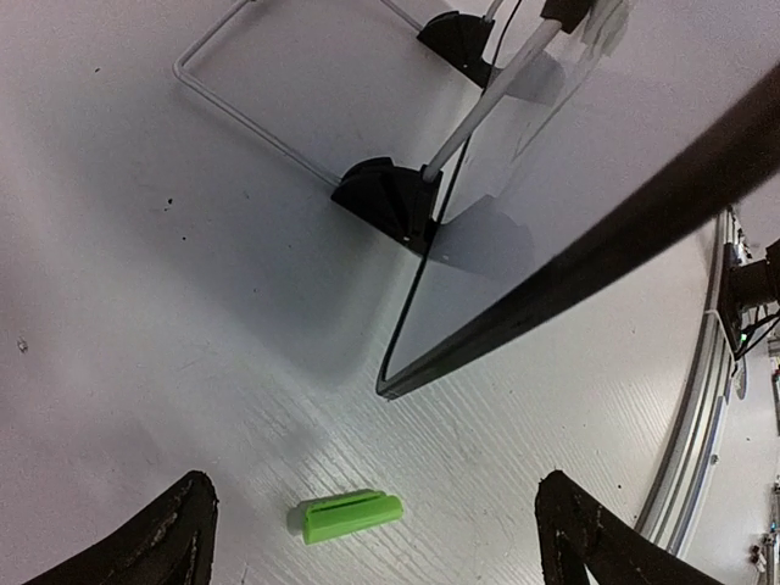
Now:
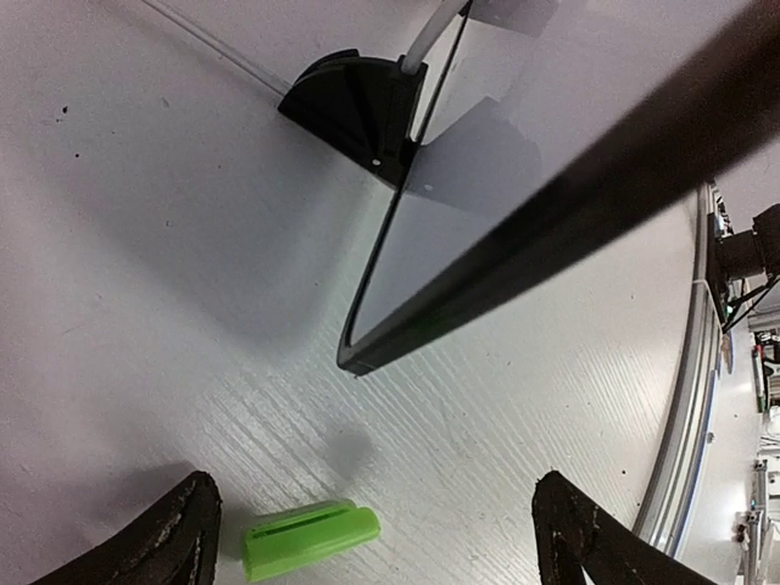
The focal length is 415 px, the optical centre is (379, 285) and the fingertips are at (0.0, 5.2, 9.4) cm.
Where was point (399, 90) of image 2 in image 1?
[421, 195]
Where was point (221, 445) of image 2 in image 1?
[292, 447]
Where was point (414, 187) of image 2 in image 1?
[436, 256]
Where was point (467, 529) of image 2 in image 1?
[472, 521]
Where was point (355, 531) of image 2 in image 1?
[384, 513]
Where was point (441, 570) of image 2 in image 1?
[450, 552]
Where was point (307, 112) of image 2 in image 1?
[353, 202]
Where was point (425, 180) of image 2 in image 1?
[444, 252]
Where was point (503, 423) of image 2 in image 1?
[505, 438]
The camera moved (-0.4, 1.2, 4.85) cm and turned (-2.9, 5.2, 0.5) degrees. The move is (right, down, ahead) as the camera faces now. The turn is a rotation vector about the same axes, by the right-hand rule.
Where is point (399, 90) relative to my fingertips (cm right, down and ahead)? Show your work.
In image 1: (421, 195)
Lens distortion: too large to triangulate
Estimated depth ≈ 11.4 cm
Right of the camera ≈ 0.6 cm
Down from the camera ≈ -5.8 cm
From the fingertips = (right, down, depth) - fingertips = (0.6, -5.8, 11.4) - (0.0, 5.2, 9.4) = (0.6, -11.0, 2.0) cm
Between the fingers? no
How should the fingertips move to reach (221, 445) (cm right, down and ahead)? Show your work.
In image 1: (292, 447)
Lens distortion: too large to triangulate
Estimated depth ≈ 10.2 cm
Right of the camera ≈ -4.3 cm
Down from the camera ≈ 4.4 cm
From the fingertips = (right, down, depth) - fingertips = (-4.3, 4.4, 10.2) - (0.0, 5.2, 9.4) = (-4.3, -0.8, 0.8) cm
Between the fingers? maybe
